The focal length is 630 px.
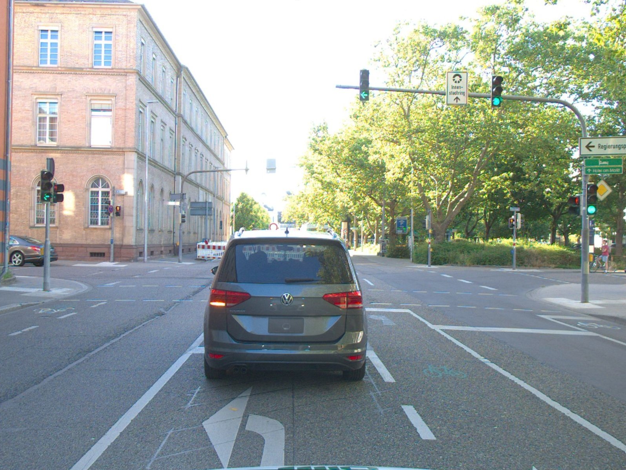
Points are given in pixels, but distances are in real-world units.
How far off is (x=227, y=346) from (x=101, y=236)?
3080 cm

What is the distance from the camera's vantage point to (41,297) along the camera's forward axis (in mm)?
15686

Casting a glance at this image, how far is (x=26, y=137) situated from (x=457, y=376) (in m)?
33.0

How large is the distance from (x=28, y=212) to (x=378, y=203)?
34966 millimetres

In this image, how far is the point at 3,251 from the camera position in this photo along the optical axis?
1774 cm

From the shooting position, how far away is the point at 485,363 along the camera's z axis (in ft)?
27.0

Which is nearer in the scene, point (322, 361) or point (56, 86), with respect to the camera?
point (322, 361)

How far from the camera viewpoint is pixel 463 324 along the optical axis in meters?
12.1

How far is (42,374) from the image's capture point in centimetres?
704

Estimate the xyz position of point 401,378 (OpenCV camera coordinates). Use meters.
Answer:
(0.99, 1.53, 7.14)

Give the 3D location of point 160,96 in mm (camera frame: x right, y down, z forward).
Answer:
(-9871, -8576, 40732)

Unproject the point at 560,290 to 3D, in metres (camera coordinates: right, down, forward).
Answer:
(8.06, 1.71, 20.89)

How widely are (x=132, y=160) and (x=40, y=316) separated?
932 inches

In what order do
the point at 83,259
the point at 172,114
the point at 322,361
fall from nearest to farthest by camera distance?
1. the point at 322,361
2. the point at 83,259
3. the point at 172,114

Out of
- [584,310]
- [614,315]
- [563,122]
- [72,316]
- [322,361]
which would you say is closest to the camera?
[322,361]

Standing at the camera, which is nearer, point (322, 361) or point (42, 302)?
point (322, 361)

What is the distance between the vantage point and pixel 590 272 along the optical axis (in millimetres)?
32367

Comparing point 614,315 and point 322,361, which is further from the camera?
point 614,315

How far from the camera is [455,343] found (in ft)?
32.3

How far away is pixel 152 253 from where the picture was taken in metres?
40.0

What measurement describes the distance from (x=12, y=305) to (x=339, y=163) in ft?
167

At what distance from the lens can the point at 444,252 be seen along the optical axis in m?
42.1

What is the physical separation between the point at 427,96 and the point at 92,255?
78.2 feet
